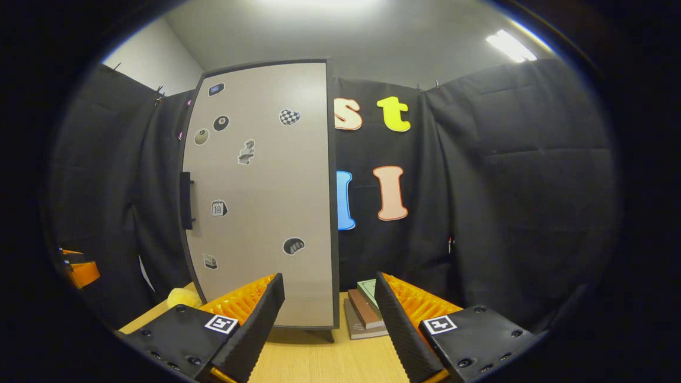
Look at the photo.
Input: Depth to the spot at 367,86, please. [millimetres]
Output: 1039 mm
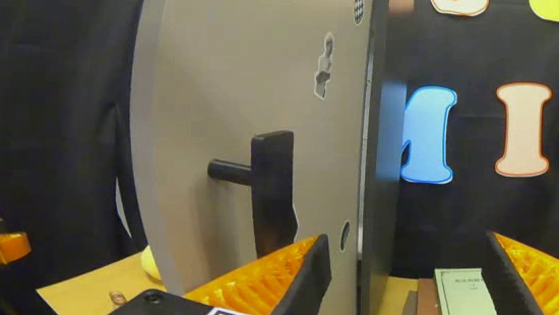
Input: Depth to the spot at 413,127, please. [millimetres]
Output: 786 mm
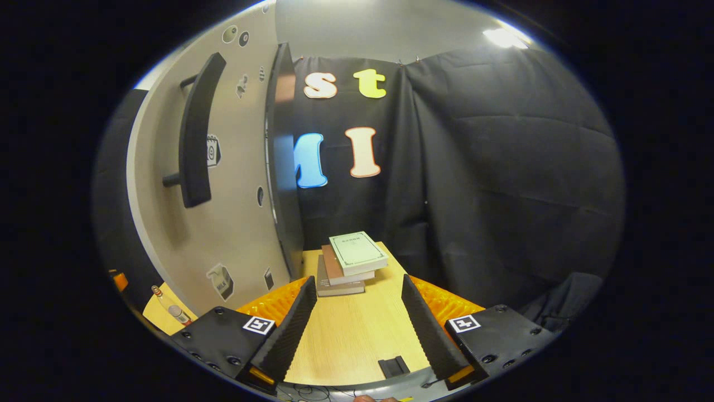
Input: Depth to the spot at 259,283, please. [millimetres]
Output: 241 mm
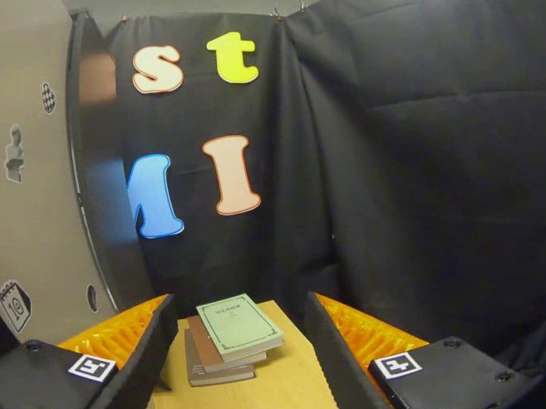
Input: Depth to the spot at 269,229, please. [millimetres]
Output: 968 mm
